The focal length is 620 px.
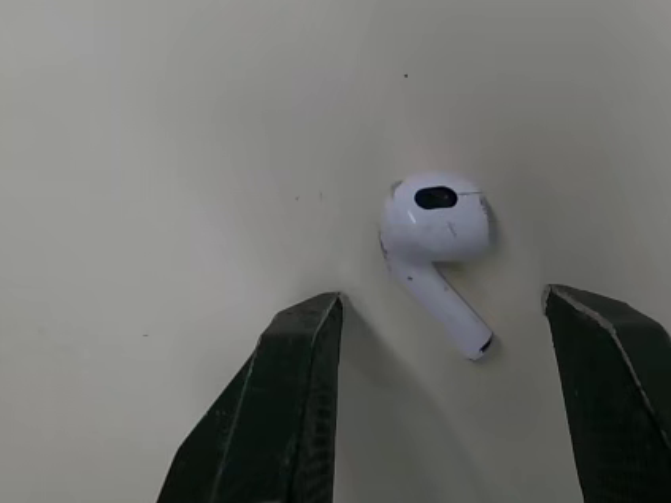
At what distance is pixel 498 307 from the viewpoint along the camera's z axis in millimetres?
101

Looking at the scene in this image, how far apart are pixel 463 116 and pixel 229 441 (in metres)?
0.062

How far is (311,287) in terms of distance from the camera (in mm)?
103

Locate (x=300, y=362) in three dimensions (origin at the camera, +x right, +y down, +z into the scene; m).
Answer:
(-0.004, 0.013, 0.075)

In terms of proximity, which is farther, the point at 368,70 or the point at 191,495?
the point at 368,70

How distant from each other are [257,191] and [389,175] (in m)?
0.021

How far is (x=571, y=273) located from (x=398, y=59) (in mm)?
45

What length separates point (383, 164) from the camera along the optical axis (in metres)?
0.100

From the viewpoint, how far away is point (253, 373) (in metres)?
0.073

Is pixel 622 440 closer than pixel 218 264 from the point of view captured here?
Yes

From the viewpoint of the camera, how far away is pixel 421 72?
9.9cm

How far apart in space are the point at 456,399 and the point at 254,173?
5.0 cm

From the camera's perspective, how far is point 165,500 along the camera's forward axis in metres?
0.063

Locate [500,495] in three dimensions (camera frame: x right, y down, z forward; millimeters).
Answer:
(28, 41, 102)

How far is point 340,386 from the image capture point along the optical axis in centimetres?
10.4

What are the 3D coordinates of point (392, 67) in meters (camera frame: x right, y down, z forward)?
(0.009, -0.030, 0.099)

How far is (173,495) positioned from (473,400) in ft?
0.182

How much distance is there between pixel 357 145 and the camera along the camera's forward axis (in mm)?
100

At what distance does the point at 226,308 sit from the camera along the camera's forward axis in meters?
0.105

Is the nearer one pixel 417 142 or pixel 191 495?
pixel 191 495
